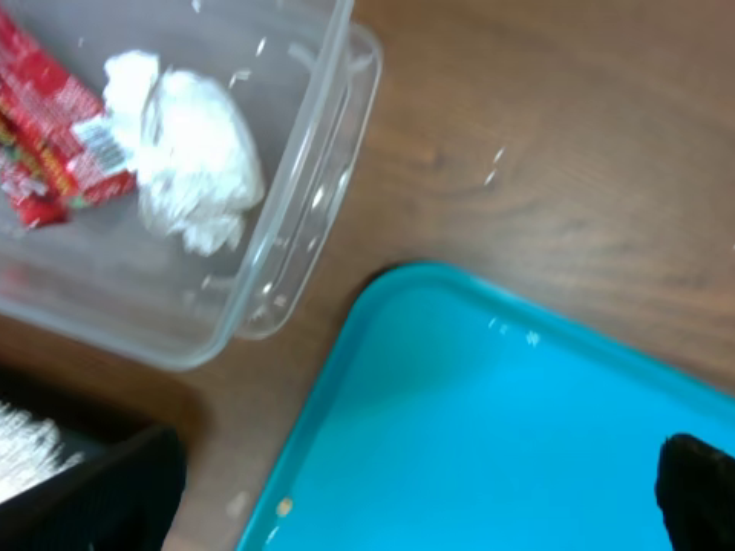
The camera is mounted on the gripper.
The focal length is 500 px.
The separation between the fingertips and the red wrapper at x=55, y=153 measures 9.6 inches.
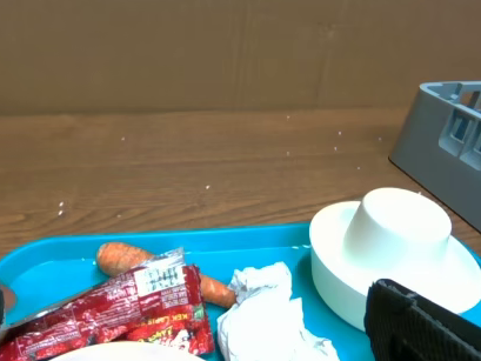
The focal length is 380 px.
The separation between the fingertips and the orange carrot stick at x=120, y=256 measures 8.6 inches.
